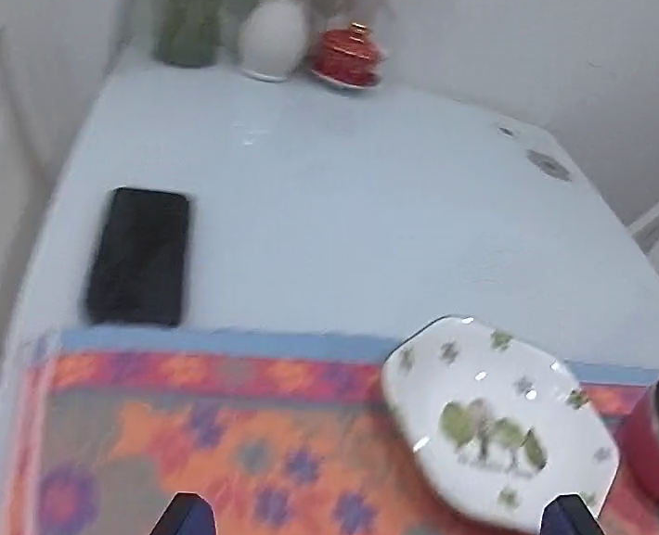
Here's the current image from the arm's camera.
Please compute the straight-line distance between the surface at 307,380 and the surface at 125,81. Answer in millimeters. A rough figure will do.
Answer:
Around 508 mm.
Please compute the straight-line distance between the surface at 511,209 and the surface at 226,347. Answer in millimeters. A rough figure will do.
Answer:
Around 471 mm.
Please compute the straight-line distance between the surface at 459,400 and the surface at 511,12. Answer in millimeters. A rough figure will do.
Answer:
Around 750 mm.
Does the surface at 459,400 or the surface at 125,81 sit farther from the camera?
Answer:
The surface at 125,81.
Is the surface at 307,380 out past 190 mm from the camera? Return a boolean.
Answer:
True
